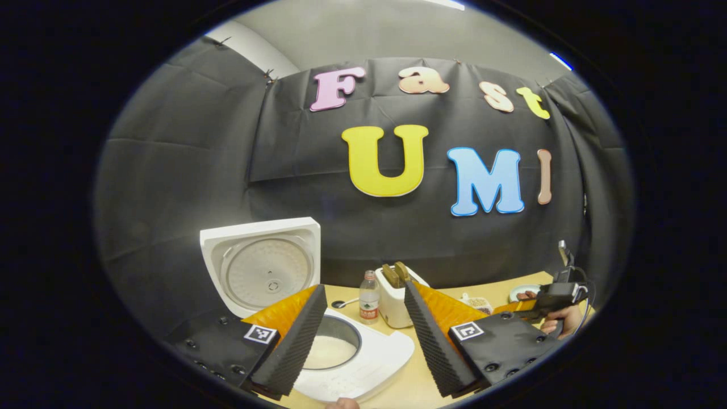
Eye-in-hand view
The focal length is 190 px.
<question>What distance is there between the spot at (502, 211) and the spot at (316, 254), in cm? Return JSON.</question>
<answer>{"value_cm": 77.0}</answer>
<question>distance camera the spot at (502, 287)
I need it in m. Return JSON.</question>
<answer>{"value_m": 0.588}</answer>
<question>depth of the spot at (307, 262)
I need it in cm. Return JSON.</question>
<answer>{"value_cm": 39.5}</answer>
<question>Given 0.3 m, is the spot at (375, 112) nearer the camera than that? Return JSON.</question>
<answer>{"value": false}</answer>
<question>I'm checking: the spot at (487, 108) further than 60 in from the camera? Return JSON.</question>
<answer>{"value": false}</answer>
